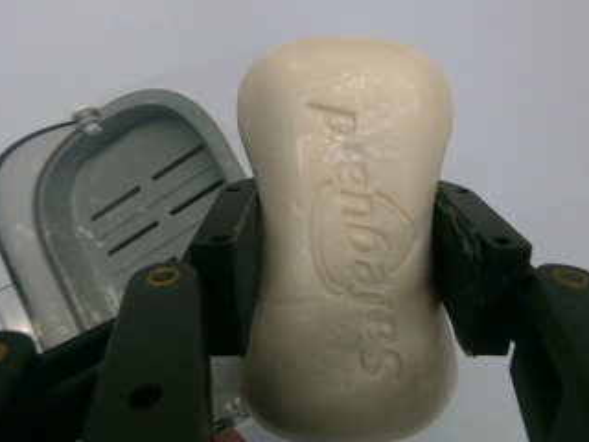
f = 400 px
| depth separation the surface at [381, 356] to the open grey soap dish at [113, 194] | 9.0 cm |
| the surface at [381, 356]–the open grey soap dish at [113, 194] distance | 13.0 cm |
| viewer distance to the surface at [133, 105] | 15.2 cm |
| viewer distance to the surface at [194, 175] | 15.6 cm |
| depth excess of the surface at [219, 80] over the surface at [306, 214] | 13.4 cm |
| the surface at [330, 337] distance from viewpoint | 7.2 cm |
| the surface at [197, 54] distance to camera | 21.0 cm |
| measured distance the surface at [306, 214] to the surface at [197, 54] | 16.9 cm |
